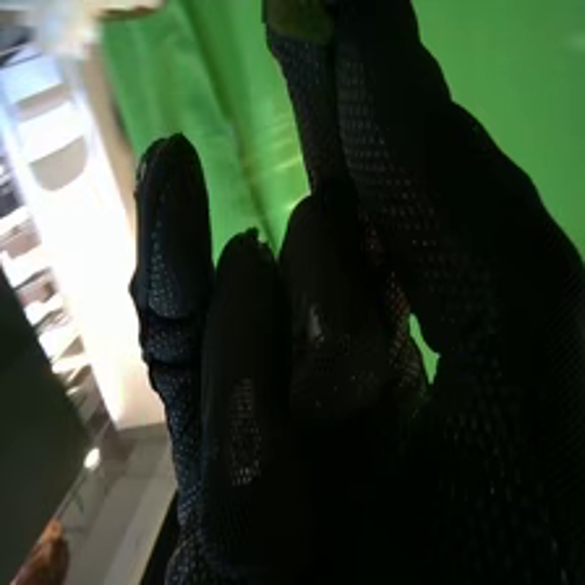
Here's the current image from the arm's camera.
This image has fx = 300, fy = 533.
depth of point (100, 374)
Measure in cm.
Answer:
Its depth is about 349.4 cm.
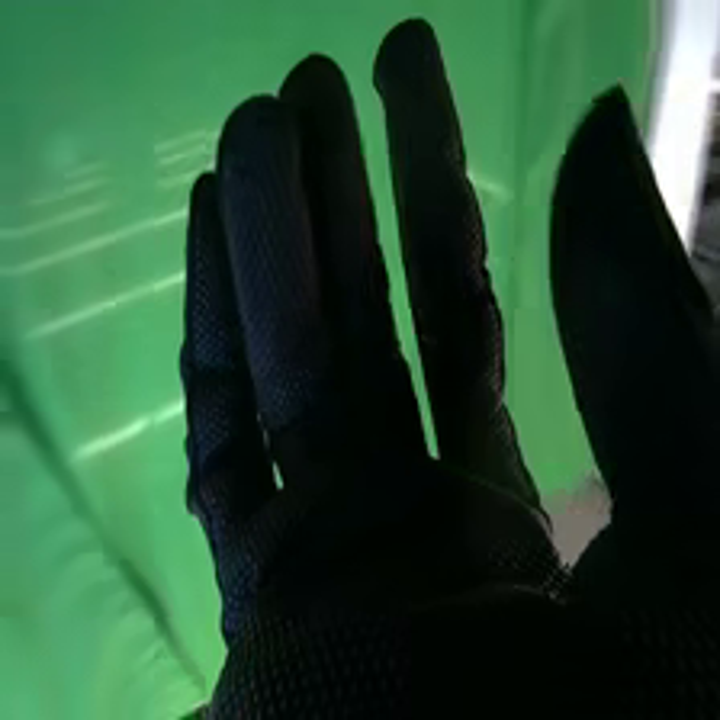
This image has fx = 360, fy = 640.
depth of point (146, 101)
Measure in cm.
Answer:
Its depth is about 65.3 cm.
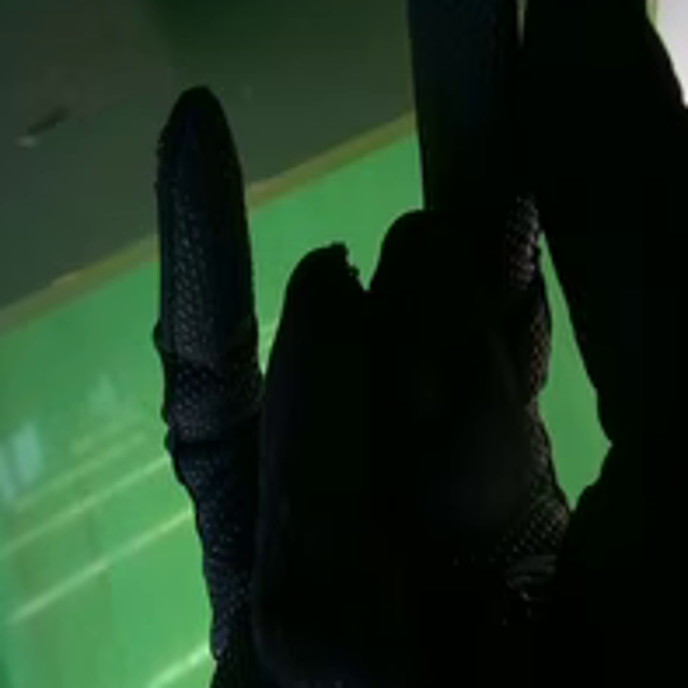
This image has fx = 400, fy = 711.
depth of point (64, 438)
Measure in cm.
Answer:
Its depth is about 78.5 cm.
